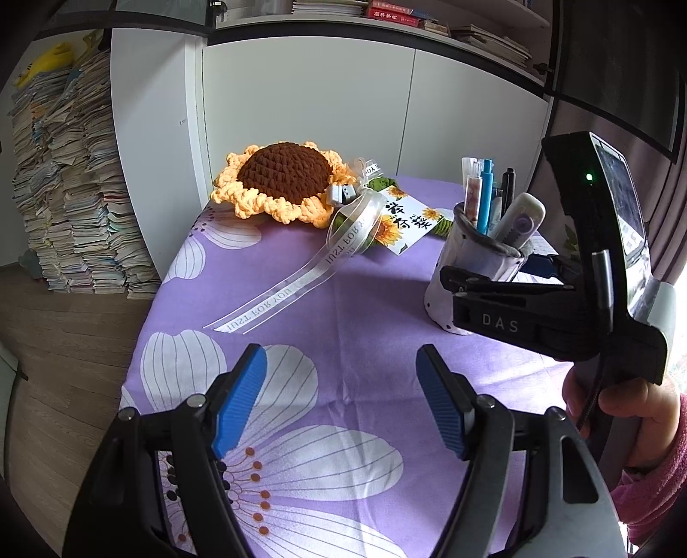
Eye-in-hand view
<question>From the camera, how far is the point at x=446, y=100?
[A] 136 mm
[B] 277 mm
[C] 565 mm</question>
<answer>C</answer>
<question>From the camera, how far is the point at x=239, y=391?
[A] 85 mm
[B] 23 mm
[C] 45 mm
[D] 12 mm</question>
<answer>A</answer>
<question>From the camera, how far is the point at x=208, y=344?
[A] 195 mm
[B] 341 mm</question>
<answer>A</answer>
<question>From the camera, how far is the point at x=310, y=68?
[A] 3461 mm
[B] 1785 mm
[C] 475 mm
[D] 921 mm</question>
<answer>C</answer>
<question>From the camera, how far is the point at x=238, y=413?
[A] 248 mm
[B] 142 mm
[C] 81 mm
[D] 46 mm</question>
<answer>C</answer>
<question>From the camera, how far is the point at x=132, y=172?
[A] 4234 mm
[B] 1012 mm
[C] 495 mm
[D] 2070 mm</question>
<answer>C</answer>
